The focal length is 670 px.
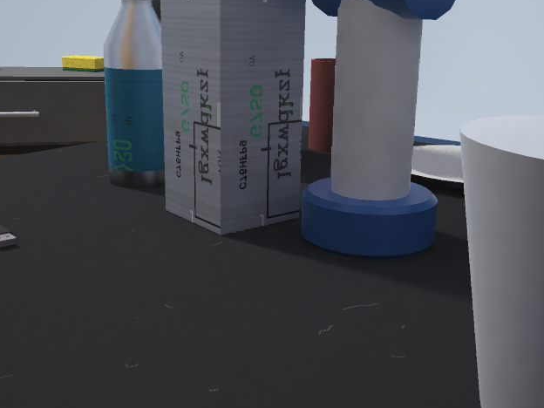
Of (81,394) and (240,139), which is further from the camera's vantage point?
(240,139)

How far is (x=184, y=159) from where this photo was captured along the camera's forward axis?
487 millimetres

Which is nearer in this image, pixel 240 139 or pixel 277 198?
pixel 240 139

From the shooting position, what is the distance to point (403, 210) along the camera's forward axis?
416 mm

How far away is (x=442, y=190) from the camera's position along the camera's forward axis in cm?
59.9

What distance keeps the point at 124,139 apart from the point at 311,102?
0.858 feet

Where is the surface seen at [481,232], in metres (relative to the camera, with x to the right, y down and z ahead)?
(0.073, 0.010, 0.228)

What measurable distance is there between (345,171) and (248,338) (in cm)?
15.4

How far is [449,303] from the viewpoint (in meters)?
0.360

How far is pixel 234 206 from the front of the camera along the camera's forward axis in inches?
18.35

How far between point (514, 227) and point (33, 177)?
0.502m

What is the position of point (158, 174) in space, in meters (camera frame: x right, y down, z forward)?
(-0.099, -0.025, 0.588)

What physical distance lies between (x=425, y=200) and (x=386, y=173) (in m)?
0.032

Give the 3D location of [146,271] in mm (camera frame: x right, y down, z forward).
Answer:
(-74, 40, 399)

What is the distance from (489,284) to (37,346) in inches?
7.96

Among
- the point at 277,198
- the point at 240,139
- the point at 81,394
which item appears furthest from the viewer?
the point at 277,198

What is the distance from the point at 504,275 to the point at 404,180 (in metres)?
0.219

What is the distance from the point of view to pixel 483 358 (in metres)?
0.248

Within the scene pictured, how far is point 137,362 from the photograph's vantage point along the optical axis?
0.972 feet

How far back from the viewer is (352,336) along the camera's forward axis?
1.057 ft

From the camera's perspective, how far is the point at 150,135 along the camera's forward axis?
0.575 meters

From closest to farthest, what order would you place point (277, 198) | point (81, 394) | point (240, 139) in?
point (81, 394) < point (240, 139) < point (277, 198)

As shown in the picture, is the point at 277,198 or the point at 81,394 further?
the point at 277,198
